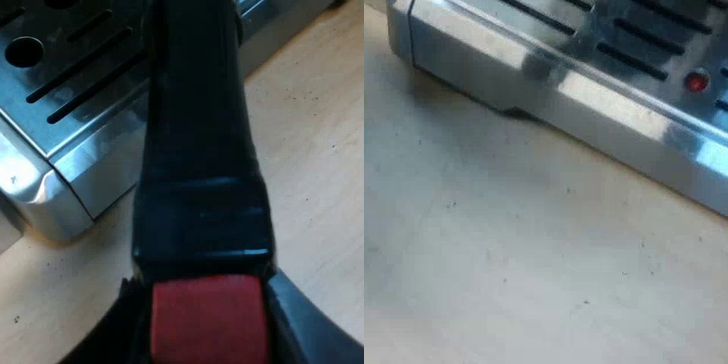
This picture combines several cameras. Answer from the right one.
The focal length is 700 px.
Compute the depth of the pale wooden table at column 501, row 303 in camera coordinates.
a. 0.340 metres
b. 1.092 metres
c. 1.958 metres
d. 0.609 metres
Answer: a
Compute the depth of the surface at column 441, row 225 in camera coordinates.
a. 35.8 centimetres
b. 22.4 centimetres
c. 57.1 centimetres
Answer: a
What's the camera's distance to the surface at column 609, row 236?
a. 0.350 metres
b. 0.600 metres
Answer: a
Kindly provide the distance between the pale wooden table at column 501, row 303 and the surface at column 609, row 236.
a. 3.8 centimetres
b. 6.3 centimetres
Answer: b
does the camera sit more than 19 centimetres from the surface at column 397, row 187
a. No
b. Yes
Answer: b
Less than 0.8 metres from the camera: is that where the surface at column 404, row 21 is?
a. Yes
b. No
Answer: a
